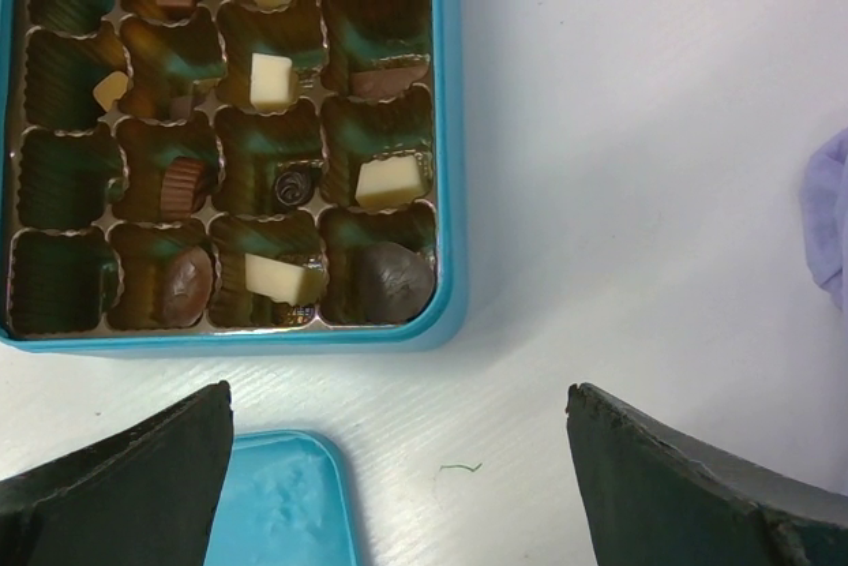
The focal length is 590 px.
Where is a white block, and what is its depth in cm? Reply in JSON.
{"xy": [391, 184], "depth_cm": 22.8}
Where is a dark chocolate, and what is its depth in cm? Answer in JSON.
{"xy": [187, 283], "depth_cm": 24.2}
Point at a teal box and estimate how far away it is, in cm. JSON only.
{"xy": [86, 242], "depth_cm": 24.3}
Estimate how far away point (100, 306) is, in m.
0.253
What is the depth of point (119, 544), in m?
0.089
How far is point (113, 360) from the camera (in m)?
0.277
